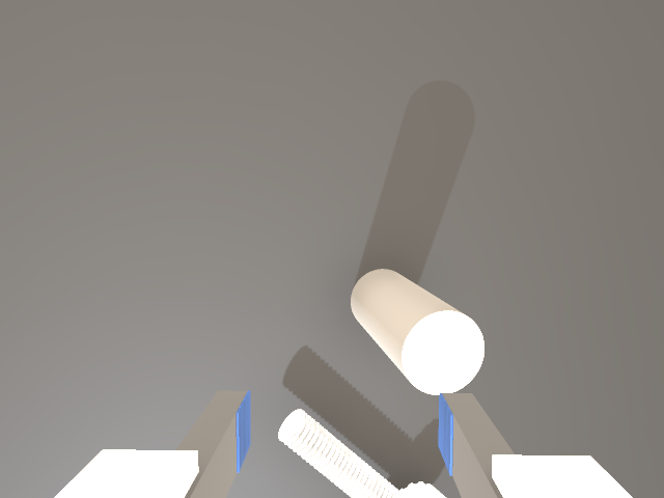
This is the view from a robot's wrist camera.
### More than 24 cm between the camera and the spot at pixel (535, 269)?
yes

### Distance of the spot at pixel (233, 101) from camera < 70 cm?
yes

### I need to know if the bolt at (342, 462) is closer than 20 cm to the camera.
no

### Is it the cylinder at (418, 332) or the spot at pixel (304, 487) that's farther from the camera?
the spot at pixel (304, 487)

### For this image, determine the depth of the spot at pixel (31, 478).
27.7 cm

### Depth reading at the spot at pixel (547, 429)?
33.9 cm

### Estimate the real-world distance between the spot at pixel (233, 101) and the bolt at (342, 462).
19.9 cm

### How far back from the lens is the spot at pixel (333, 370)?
30.2 cm

